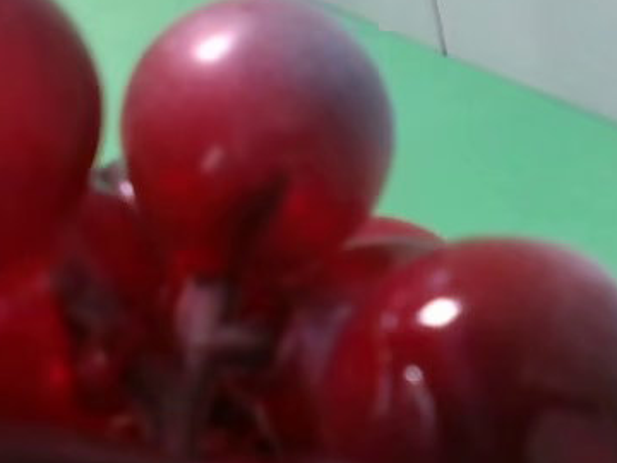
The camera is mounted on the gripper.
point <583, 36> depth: 18.0 in.
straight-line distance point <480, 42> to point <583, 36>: 2.9 in.
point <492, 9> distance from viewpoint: 19.5 in.
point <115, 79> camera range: 24.2 in.
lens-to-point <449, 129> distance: 20.3 in.
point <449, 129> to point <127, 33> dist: 9.3 in.
